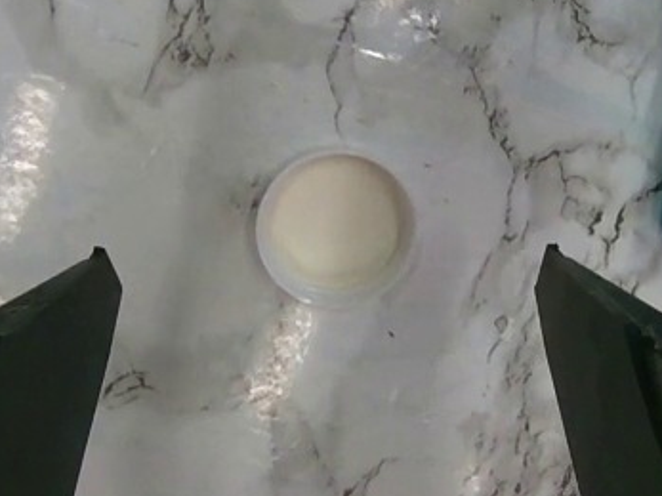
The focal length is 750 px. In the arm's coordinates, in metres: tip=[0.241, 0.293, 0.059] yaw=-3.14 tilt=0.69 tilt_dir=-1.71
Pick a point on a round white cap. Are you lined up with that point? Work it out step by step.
Round white cap: at (334, 224)
Spot straight below the gripper: (309, 221)
Error right in the picture ~ 0.007 m
Error up in the picture ~ -0.001 m
Picture right, in the arm's axes = (cos(yaw), sin(yaw)) = (cos(-3.14), sin(-3.14)) = (-1.000, -0.002)
Picture up, in the arm's axes = (-sin(yaw), cos(yaw)) = (0.002, -1.000)
Move = error right * picture right + error up * picture up = 0.007 * (-1.000, -0.002) + (-0.001) * (0.002, -1.000) = (-0.007, 0.001) m
Target = tip + move = (0.241, 0.293) + (-0.007, 0.001) = (0.234, 0.294) m
Distance to move = sqrt((-0.007)**2 + 0.001**2) = 0.007 m
Lined up (within 0.02 m)? 0.007 < 0.02, so yes
